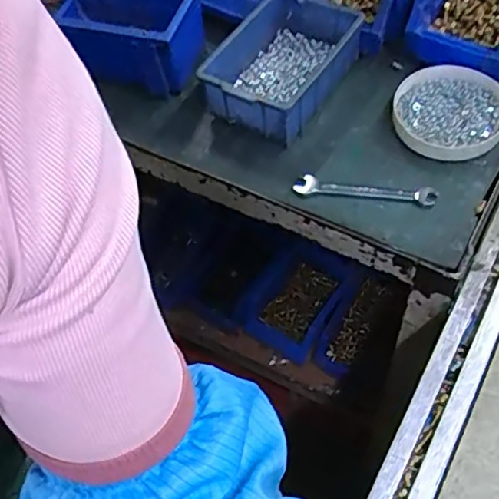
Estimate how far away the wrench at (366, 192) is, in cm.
51.9
